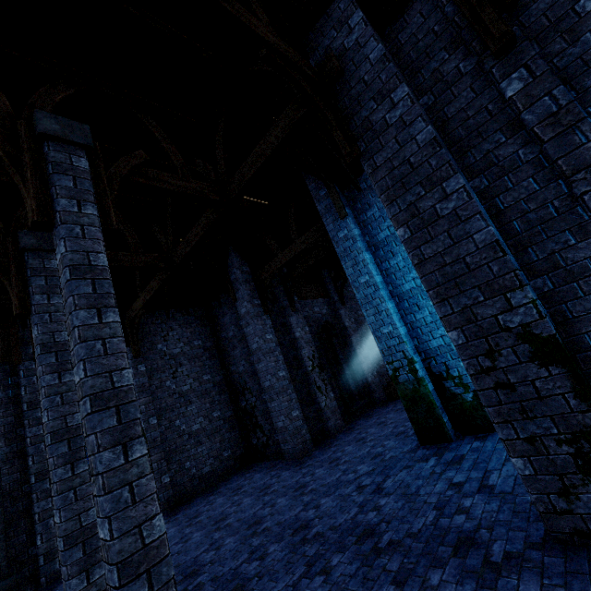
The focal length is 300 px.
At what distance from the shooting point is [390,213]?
4238 millimetres

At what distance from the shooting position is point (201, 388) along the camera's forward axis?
12.2m

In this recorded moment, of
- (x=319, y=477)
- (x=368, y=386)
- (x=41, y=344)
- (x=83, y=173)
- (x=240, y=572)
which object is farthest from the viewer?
(x=368, y=386)

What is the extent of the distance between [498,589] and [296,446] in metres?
7.89

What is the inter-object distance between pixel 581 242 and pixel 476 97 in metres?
2.25

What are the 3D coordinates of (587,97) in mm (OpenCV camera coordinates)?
(3176, -2152, 3211)

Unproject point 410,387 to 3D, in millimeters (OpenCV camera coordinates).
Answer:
(2881, 2303, 7406)

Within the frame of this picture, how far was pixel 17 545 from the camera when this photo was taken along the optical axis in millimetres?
7512

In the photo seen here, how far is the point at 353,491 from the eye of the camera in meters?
6.27

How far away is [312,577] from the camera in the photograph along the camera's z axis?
4.07 metres

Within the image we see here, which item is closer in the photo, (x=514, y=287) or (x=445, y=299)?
(x=514, y=287)

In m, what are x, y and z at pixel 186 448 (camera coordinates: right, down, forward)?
(-4.03, 5.63, 10.88)

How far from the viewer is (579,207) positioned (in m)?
3.29

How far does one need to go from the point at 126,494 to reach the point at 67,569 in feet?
10.6

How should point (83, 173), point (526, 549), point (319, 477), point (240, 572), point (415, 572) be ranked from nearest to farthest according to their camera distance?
1. point (526, 549)
2. point (415, 572)
3. point (83, 173)
4. point (240, 572)
5. point (319, 477)

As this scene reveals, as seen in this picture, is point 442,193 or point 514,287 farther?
point 442,193

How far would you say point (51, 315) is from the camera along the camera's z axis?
588cm

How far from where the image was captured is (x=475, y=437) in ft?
22.0

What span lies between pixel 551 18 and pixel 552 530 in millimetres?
5705

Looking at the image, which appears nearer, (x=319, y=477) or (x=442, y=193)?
(x=442, y=193)

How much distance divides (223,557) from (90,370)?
468 centimetres

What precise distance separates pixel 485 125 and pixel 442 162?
0.80 metres

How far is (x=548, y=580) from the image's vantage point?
111 inches
